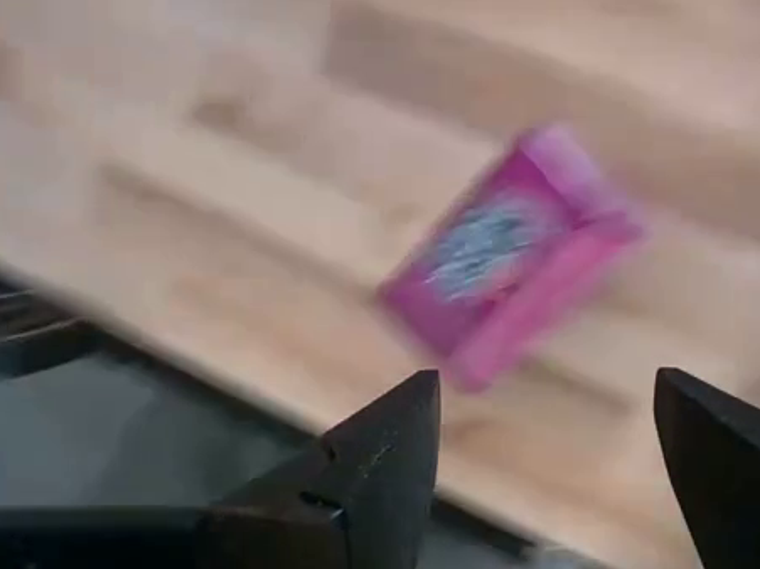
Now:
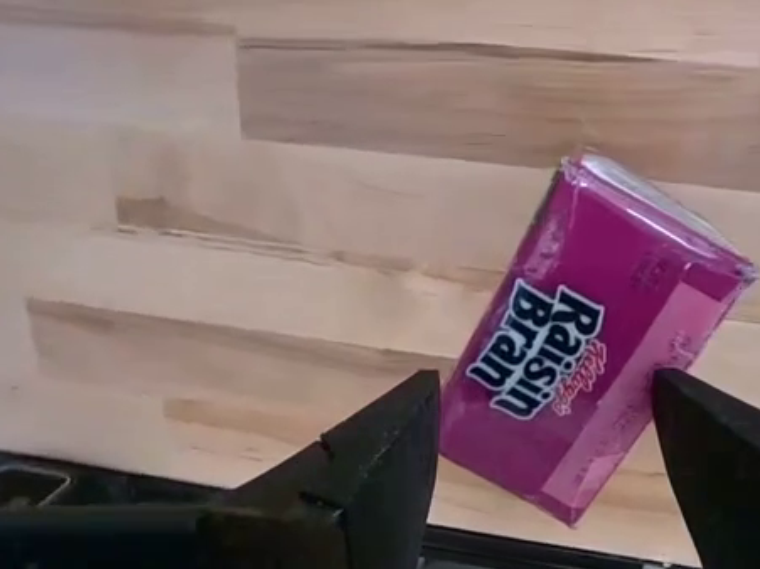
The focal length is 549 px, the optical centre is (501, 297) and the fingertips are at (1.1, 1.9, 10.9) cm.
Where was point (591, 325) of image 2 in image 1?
[514, 240]
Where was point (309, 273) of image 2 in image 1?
[331, 200]
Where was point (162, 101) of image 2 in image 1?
[263, 33]
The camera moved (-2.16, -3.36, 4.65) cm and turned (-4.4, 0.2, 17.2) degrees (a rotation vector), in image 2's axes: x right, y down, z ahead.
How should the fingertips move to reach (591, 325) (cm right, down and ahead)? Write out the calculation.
Same point in image 1: (514, 240)
Lens distortion: small
Corrected for the turn = (514, 240) rotated by (4.4, -0.2, -17.2) degrees = (488, 197)
Shift in y = 197 - 325 = -128 px
Pixels from centre = 197 - 297 = -100 px
Depth = (focal length * move down - pixels from centre * move ahead) / shift = (549 * (-3.36) - (-100) * 4.65) / (-128) = (-1844.64 - (-465)) / (-128) = -1379.64 / (-128) = 10.8 cm
Right of the camera = (x - centre x) * depth / focal length = (591 - 501) * 10.8 / 549 = 1.8 cm
Down from the camera = (y - centre y) * depth / focal length = (325 - 297) * 10.8 / 549 = 0.6 cm
Offset = (right, down, depth) - fingertips = (1.8, 0.6, 10.8) - (1.1, 1.9, 10.9) = (0.7, -1.3, -0.1) cm
Is that point where the fingertips would close? maybe
